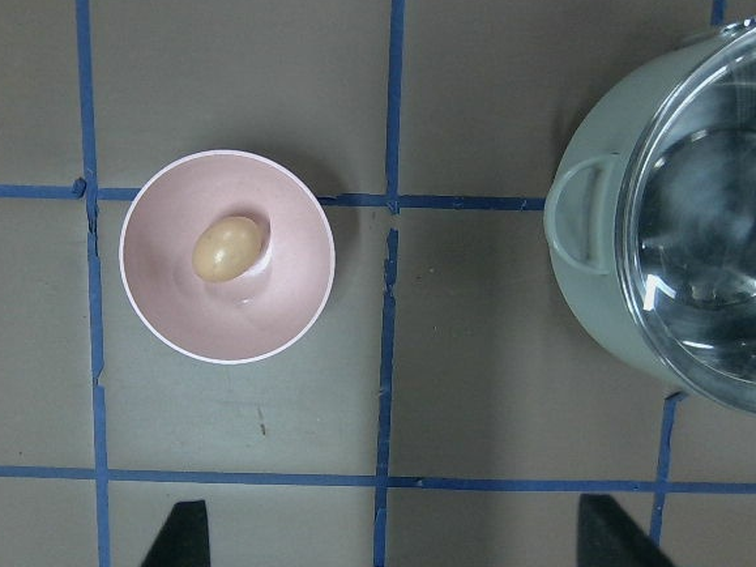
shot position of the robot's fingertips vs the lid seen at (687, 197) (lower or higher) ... lower
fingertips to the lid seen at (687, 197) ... right 23.3 cm, then up 9.9 cm, then forward 27.8 cm
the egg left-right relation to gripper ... left
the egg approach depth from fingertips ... 29.2 cm
